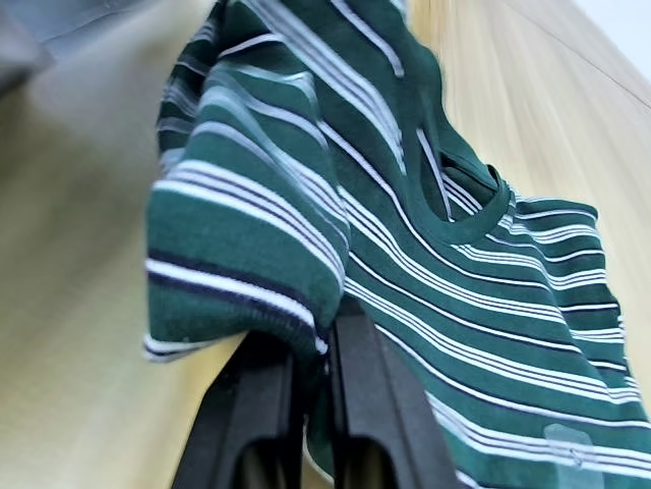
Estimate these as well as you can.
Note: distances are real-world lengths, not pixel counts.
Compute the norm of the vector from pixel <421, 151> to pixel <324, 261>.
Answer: roughly 12 cm
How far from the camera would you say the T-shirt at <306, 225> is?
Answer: Maybe 7 cm.
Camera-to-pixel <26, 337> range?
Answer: Pixel <26, 337> sits about 10 cm away.
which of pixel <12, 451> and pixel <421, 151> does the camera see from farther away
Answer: Pixel <421, 151> is the farther one.
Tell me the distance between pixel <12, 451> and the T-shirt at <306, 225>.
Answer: Estimated: 10 cm.
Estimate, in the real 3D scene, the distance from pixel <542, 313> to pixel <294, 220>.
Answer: The distance is about 16 cm.
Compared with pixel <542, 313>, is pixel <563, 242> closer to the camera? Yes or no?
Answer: no
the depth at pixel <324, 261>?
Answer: It's about 8 cm away.
